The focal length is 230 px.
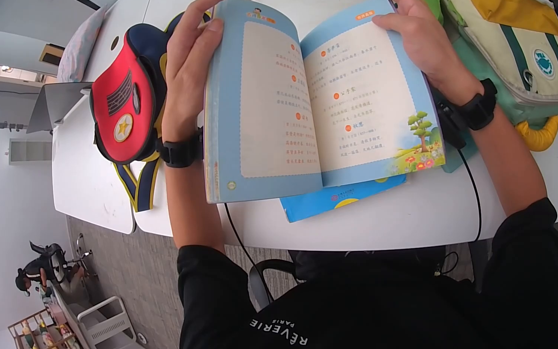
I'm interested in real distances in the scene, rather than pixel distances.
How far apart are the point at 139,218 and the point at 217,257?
31.3cm

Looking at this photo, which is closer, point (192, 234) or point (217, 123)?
point (217, 123)

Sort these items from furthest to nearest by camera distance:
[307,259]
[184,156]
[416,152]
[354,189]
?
[307,259], [354,189], [184,156], [416,152]

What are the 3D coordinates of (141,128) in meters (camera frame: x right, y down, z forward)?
(-0.260, -0.086, 0.370)

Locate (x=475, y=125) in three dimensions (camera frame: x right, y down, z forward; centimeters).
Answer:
(20.8, -5.3, 17.1)

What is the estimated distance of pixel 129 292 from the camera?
195.6 centimetres

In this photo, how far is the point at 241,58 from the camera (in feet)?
0.631

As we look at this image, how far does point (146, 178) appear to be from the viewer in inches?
17.45

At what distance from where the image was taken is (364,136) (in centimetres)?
24.3

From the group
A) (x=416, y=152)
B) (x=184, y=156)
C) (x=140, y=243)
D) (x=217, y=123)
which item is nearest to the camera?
(x=217, y=123)

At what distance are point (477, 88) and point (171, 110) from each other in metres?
0.310

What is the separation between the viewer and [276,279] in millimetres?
1220

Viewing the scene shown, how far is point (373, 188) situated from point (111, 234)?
271.3 centimetres

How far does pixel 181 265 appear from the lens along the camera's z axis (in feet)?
1.004

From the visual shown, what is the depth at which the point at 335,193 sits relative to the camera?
1.000ft

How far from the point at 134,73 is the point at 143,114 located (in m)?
0.086

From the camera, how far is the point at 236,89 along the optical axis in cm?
19.3

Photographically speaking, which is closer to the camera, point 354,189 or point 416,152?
point 416,152

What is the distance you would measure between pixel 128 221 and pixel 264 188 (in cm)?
53.8

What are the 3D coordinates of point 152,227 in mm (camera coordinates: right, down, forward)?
(-311, 129, 489)

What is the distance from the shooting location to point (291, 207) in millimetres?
326

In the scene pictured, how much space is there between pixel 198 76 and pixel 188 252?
0.253 meters

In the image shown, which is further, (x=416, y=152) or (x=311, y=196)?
(x=311, y=196)
